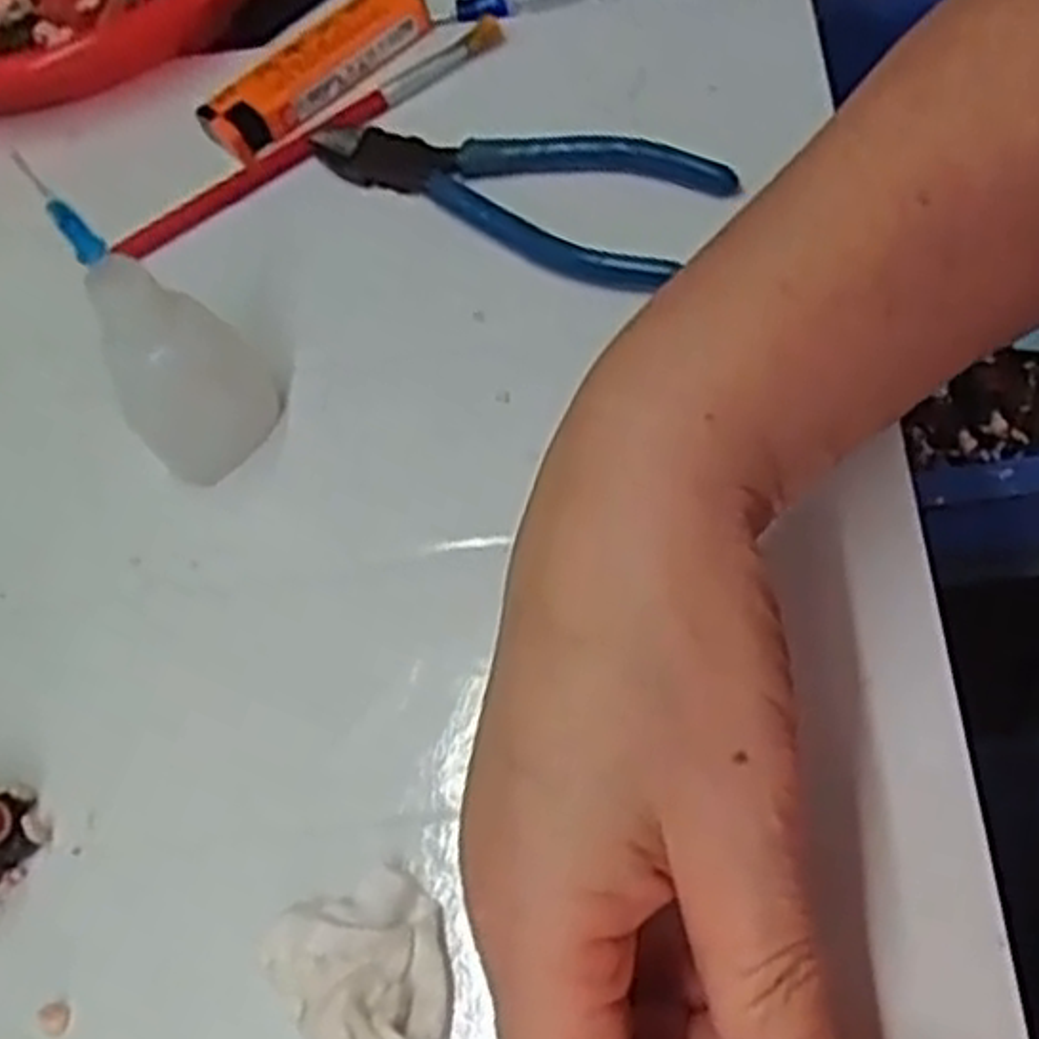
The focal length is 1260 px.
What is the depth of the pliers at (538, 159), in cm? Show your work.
Edges: (312, 138), (738, 193)
True size parallel to the image plane ≈ 12.6 cm
Size in pixels = √((738 - 312)² + (193 - 138)²) = 430 px
Depth = focal length · true size / size in pixels = 1260 · 12.6 / 430 = 36.9 cm
